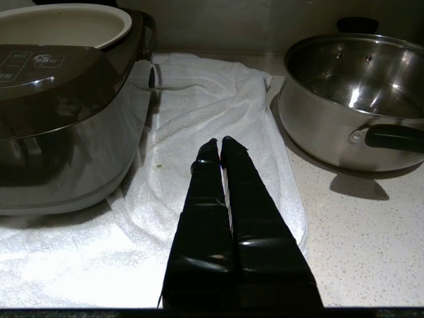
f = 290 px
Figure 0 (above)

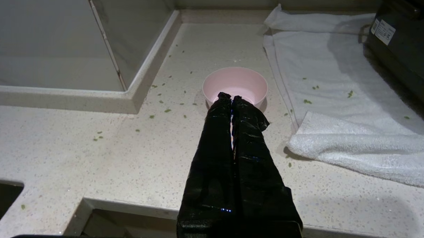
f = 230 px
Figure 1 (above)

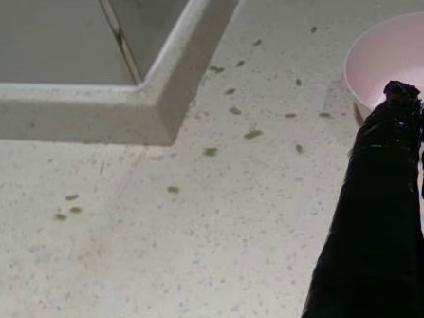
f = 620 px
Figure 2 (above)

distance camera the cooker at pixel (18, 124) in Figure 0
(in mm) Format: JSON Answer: {"value_mm": 223}
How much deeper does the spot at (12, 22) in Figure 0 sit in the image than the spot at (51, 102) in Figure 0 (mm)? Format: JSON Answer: {"value_mm": 193}
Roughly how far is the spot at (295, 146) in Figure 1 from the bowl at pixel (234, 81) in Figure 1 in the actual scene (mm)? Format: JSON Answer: {"value_mm": 185}
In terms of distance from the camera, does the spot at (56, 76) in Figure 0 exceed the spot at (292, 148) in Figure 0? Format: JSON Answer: {"value": false}
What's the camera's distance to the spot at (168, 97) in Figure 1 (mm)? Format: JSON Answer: {"value_mm": 468}
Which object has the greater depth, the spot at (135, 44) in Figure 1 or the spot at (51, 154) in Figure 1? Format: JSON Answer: {"value": "spot at (135, 44) in Figure 1"}
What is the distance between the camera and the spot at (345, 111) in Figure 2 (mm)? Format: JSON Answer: {"value_mm": 443}
